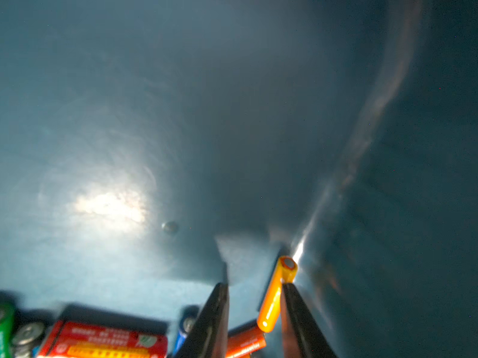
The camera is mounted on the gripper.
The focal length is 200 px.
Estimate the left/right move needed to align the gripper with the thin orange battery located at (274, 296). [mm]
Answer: Right: 11 millimeters.
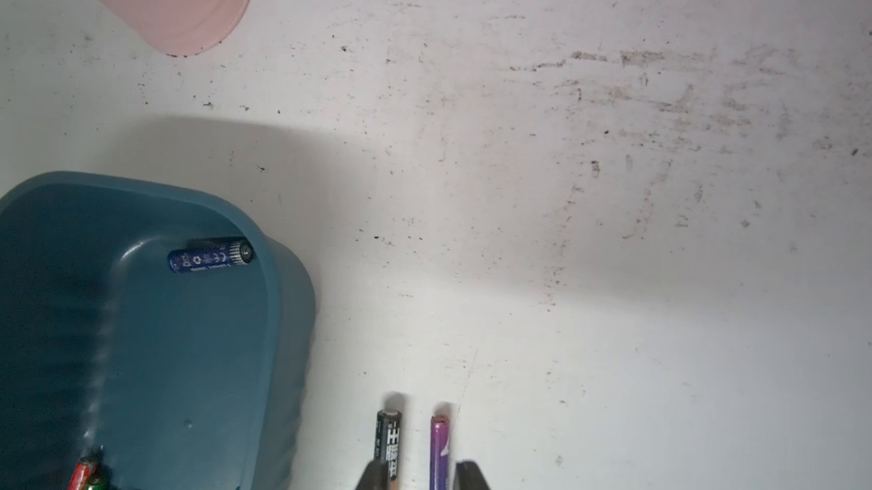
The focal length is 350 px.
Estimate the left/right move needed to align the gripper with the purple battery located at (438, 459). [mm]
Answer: Right: 13 millimeters.
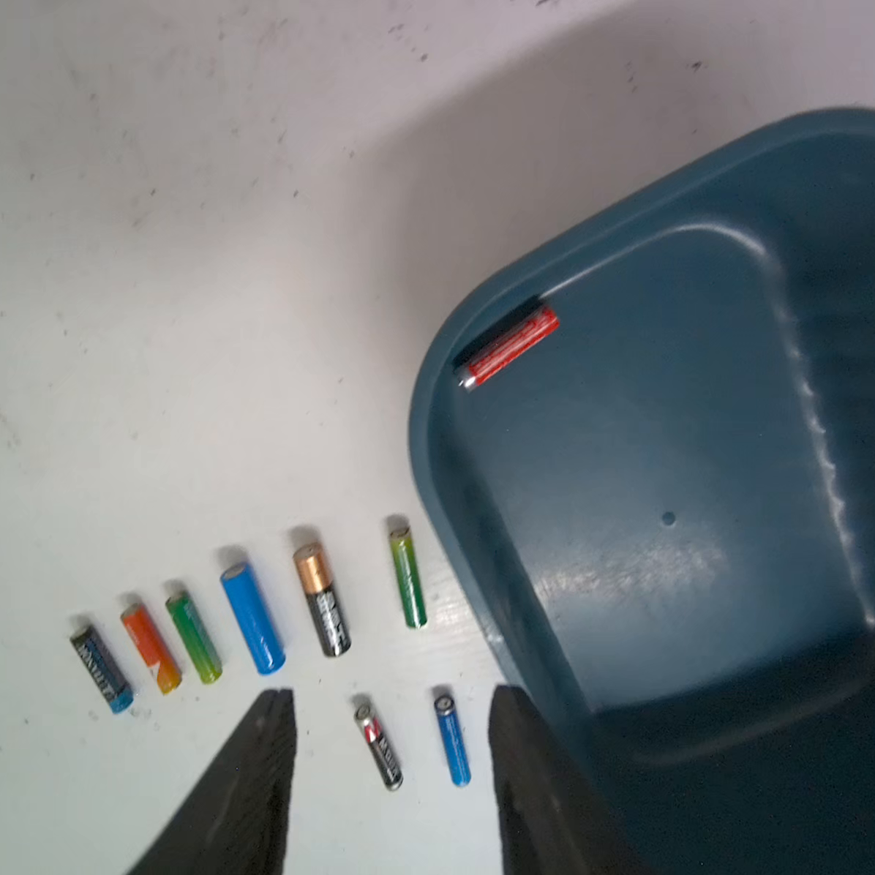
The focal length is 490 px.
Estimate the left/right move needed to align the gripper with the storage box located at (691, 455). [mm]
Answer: Right: 123 millimeters.
